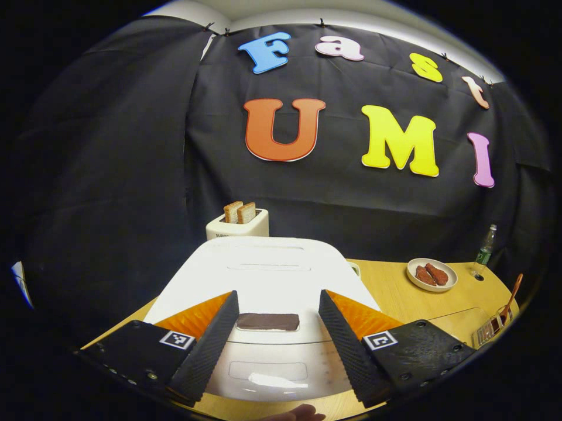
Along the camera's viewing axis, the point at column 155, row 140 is 52 cm out.
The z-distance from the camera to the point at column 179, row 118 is 58 cm.
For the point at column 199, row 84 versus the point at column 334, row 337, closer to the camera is the point at column 334, row 337.
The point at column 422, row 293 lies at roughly 33 cm from the camera.
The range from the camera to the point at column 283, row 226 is 69 cm.
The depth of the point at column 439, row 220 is 55 cm.
